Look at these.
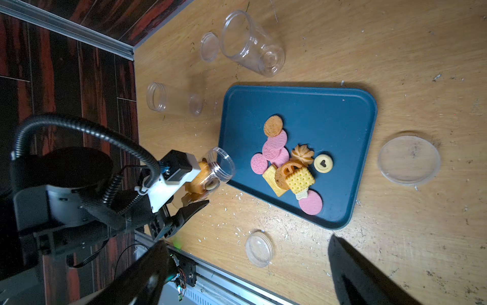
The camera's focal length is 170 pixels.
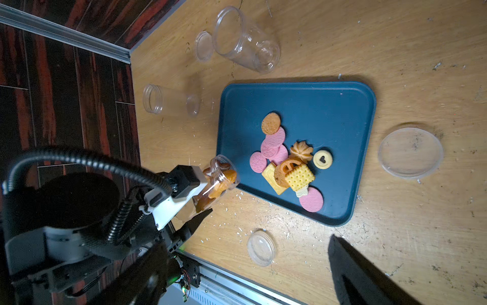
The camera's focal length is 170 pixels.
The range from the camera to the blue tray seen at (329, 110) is 283 mm.
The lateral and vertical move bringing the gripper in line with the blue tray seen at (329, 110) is 136 mm right and 17 mm up.
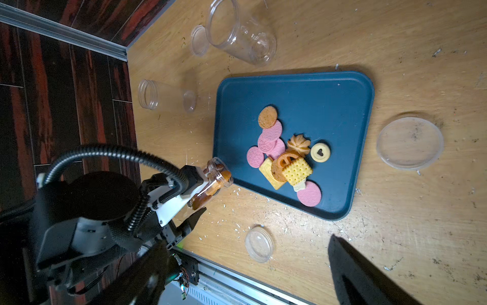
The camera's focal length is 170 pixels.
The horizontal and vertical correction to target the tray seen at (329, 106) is 131 mm right and 26 mm up.
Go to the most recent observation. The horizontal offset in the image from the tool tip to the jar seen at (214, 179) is 56 mm left.
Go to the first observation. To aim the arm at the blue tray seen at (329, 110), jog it 140 mm right and 15 mm up.
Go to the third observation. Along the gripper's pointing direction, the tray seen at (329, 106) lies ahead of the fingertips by 215 mm.
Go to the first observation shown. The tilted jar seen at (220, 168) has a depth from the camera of 302 mm.
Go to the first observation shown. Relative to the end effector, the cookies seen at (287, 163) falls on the right.
